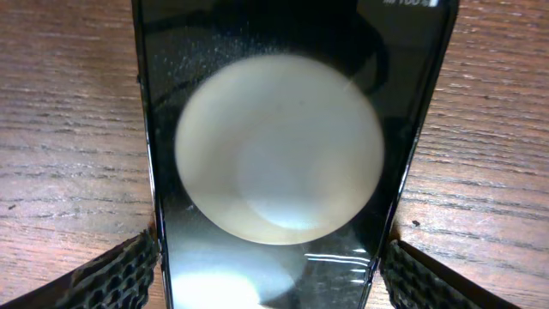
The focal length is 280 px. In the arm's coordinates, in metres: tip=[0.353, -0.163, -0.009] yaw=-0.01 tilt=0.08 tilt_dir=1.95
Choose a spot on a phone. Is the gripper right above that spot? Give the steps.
Phone: at (378, 39)
Where the gripper would land: (272, 253)
Gap right in the image ≈ 0.025 m
Gap up in the image ≈ 0.068 m
Image right, in the arm's axes = (cos(yaw), sin(yaw)) = (cos(-0.01), sin(-0.01)) = (1.000, -0.010)
Image up, in the arm's axes = (-sin(yaw), cos(yaw)) = (0.010, 1.000)
Move = gap right × image right + gap up × image up = 0.025 × (1.000, -0.010) + 0.068 × (0.010, 1.000) = (0.026, 0.068) m
New position = tip + move = (0.353, -0.163) + (0.026, 0.068) = (0.379, -0.095) m
Distance to move = √(0.026² + 0.068²) = 0.073 m
Lined up (within 0.02 m)? 0.073 ≥ 0.02, so no
